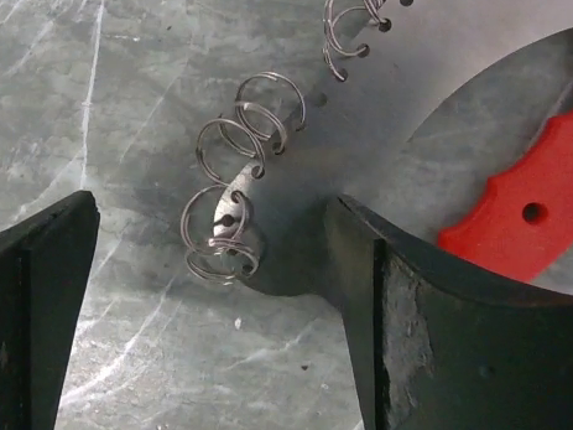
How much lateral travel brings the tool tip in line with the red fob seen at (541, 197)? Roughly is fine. 10 cm right
